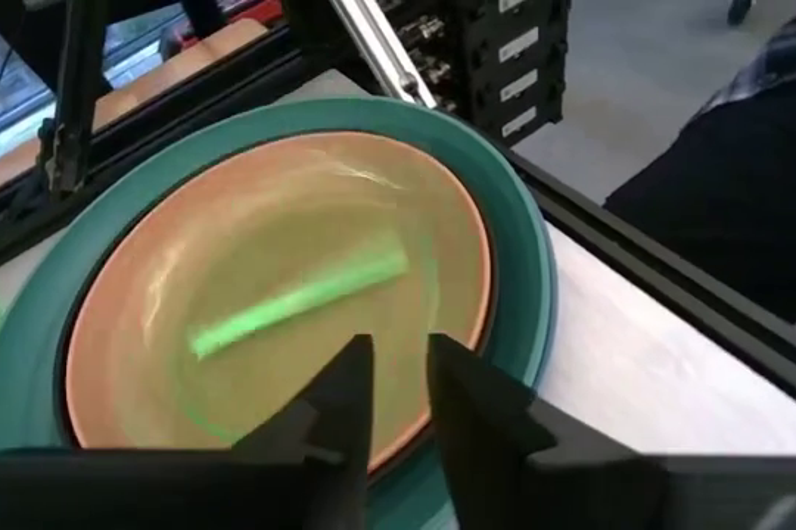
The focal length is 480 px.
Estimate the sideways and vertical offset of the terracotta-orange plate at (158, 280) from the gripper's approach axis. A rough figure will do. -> Left: 110 mm / down: 32 mm.
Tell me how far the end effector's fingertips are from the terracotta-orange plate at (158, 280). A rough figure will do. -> Approximately 172 mm.
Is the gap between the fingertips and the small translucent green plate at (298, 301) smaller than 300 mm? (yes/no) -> Yes.
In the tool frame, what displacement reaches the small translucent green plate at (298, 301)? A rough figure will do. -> Left: 37 mm / down: 35 mm / forward: 111 mm.
